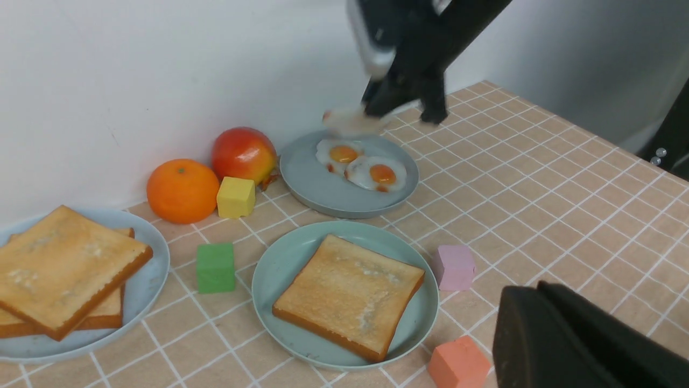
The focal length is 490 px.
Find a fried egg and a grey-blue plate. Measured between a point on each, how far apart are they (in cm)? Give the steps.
Fried egg: at (377, 173), depth ~ 65.6 cm
Grey-blue plate: at (283, 260), depth ~ 52.4 cm
Difference across the image ~ 14.9 cm
Depth difference = 65.6 - 52.4 = 13.2 cm
Distance = sqrt(difference across the image**2 + depth difference**2) = sqrt(14.9**2 + 13.2**2) = 19.9 cm
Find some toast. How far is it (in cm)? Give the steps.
Location: (345, 298)
Edge pixels: (301, 270), (400, 317)
Size in the image = sqrt((400 - 301)**2 + (317 - 270)**2) = 110 px
Actual size ~ 11.1 cm
Distance from the camera = focal length * actual size / size in the image = 490 * 11.1 / 110 = 49.4 cm
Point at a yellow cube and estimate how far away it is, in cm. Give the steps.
Location: (235, 198)
Edge pixels: (234, 218), (237, 177)
Size in the image = sqrt((237 - 234)**2 + (218 - 177)**2) = 41 px
Actual size ~ 4.8 cm
Distance from the camera = focal length * actual size / size in the image = 490 * 4.8 / 41 = 57.4 cm
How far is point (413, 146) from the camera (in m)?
0.742
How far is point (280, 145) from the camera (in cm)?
68.8
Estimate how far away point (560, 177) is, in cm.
71.6
